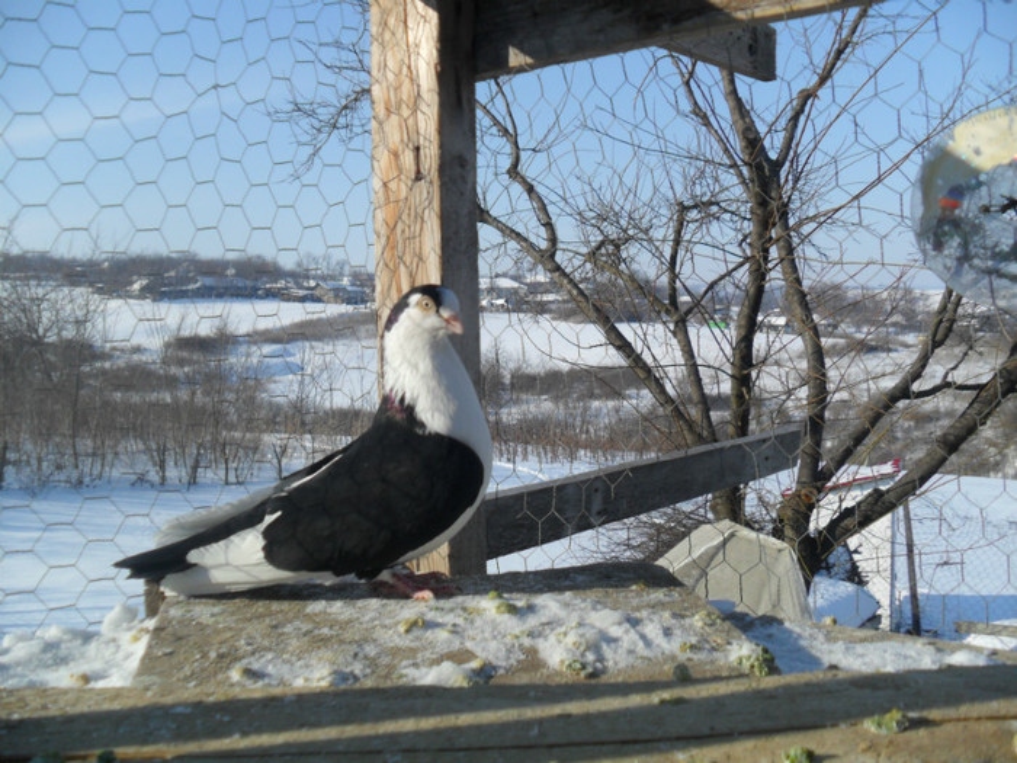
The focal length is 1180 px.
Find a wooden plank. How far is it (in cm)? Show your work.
Pixel: (629, 489)
Endpoints: (487, 529), (801, 439)
Size in pixels = sqrt((801 - 487)**2 + (529 - 439)**2) = 327 px
True size ~ 35.1 cm
Depth = focal length * true size / size in pixels = 1180 * 35.1 / 327 = 126.7 cm
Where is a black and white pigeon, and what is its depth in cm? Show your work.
Pixel: (353, 480)
Endpoints: (179, 593), (472, 390)
Size in pixels = sqrt((472 - 179)**2 + (593 - 390)**2) = 356 px
True size ~ 26.3 cm
Depth = focal length * true size / size in pixels = 1180 * 26.3 / 356 = 87.2 cm
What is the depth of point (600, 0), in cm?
95.3
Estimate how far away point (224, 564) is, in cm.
85.4
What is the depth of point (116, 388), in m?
1.029
